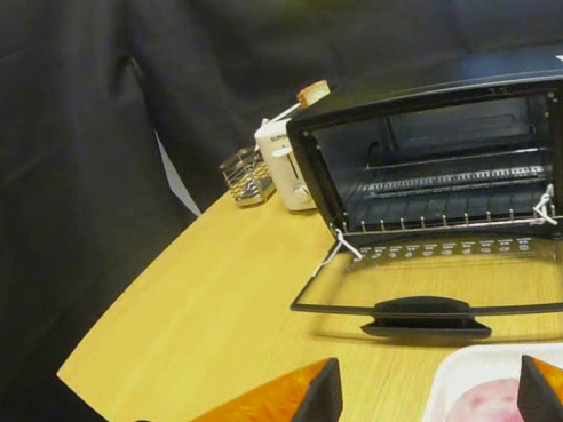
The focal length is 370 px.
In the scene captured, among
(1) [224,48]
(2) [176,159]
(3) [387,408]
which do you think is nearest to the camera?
(3) [387,408]

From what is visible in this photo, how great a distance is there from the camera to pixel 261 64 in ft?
2.809

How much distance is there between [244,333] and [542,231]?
35.7 centimetres

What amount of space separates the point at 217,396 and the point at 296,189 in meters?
0.372

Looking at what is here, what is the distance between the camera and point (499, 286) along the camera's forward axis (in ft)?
0.963

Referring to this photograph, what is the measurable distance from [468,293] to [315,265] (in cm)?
21.2

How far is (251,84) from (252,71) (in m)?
0.037

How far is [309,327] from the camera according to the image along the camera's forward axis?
0.375m

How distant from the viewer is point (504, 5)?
0.516 metres

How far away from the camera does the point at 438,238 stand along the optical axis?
385 millimetres

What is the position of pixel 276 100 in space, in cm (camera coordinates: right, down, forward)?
(-3.0, -31.0, 89.1)

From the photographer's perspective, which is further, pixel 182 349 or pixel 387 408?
pixel 182 349

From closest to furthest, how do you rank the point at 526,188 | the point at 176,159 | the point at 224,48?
the point at 526,188 < the point at 224,48 < the point at 176,159

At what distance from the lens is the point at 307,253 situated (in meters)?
0.511

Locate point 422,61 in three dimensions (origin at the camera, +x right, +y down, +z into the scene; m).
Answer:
(0.267, -0.364, 0.670)

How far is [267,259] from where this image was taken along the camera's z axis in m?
0.546

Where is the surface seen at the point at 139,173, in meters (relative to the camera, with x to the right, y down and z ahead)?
(-0.421, -0.115, 0.987)

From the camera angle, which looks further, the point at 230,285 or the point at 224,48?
the point at 224,48

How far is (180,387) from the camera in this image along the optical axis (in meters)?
0.377

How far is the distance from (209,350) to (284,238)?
0.783 feet

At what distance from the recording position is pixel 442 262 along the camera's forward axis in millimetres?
361

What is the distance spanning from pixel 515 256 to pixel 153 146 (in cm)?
99.5

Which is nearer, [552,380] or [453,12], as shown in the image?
[552,380]
